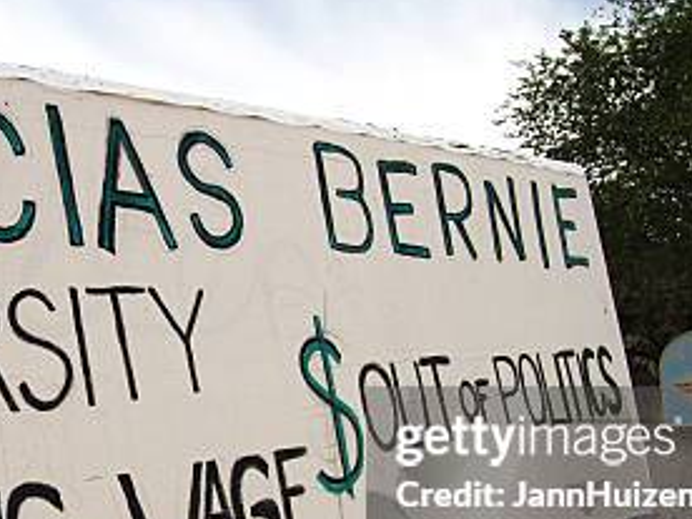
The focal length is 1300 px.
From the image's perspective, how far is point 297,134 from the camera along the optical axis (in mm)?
4877

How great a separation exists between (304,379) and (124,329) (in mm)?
856

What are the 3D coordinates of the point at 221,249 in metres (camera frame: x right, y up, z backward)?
(-0.41, 0.03, -4.32)

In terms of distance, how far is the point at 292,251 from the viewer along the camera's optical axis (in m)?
4.64

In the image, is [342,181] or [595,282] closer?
[342,181]

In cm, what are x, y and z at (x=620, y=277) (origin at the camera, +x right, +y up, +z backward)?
(470, -31, -2292)

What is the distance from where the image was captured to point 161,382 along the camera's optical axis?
3936mm

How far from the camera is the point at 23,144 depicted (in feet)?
12.3

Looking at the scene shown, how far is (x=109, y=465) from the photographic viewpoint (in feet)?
12.1

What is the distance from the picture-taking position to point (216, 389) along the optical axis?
13.5ft

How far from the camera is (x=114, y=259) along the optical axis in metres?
3.91

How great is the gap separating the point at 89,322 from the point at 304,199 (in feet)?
4.19

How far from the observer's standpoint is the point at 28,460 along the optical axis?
3.45m

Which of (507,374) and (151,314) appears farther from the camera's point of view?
(507,374)

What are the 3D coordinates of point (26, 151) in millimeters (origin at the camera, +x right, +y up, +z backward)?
(-932, 316, -3745)

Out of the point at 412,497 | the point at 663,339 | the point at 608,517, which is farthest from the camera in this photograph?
the point at 663,339

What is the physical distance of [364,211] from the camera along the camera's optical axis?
16.7 ft

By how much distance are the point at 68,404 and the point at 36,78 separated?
1.00 m

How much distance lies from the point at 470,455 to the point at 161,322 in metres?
1.78

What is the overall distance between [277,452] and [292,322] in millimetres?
485

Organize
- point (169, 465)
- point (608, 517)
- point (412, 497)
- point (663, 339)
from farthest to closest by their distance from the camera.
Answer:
point (663, 339) > point (608, 517) > point (412, 497) > point (169, 465)

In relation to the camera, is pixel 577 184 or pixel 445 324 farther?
pixel 577 184

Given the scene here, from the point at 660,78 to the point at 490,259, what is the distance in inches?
790
